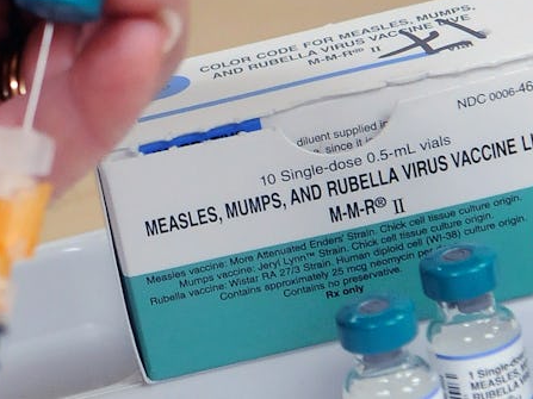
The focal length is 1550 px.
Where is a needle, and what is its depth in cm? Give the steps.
Pixel: (38, 75)
Opposite edges: (26, 130), (50, 22)
Apparent size = √((50 − 26)² + (130 − 22)²) = 111 px
True size ≈ 1.8 cm
Depth = focal length × true size / apparent size = 1550 × 1.8 / 111 = 25.1 cm
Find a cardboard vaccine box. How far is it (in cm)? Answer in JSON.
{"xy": [346, 173], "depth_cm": 32.5}
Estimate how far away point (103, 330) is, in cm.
39.0
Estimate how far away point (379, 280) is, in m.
0.334
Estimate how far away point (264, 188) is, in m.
0.324
